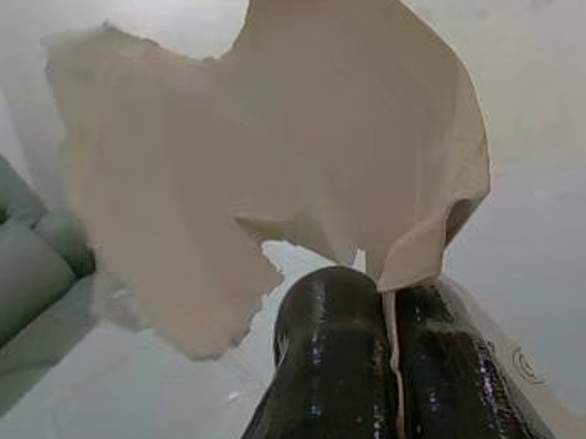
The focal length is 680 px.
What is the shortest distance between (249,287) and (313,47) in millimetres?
46

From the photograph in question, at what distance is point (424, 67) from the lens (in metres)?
0.115

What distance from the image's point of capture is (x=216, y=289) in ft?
0.399

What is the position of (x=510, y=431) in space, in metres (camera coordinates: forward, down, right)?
(0.062, 0.020, 0.020)

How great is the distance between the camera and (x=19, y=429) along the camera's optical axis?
41.5cm

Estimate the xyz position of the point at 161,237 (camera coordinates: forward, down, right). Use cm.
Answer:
(12.6, 0.4, -2.4)

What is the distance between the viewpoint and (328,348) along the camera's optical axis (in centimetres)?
7.1

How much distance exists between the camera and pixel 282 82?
12.9cm

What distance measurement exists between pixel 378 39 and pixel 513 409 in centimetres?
7.5

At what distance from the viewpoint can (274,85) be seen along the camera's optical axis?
13.0 cm

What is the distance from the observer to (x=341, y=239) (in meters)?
0.112

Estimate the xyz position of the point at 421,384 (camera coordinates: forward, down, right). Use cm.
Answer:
(6.8, 1.7, 1.3)

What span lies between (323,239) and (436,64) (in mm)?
35

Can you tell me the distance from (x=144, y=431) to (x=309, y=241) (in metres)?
0.295

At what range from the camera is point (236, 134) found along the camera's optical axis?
0.429 feet

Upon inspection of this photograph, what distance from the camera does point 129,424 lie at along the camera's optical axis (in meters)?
0.387
